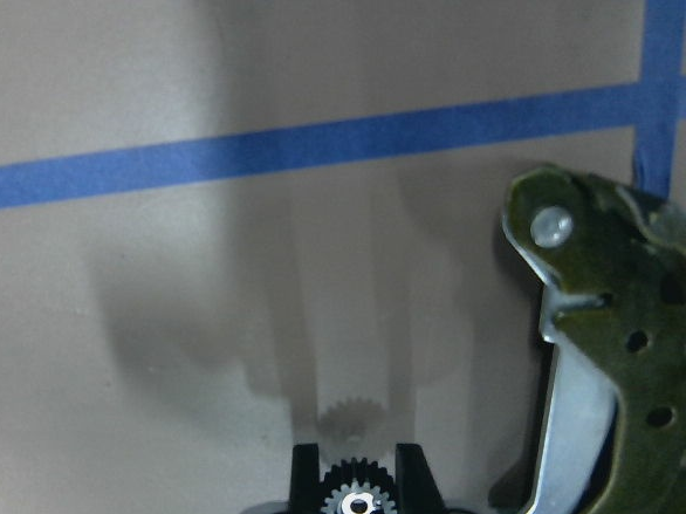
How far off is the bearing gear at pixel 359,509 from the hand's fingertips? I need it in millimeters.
Close to 13 mm.
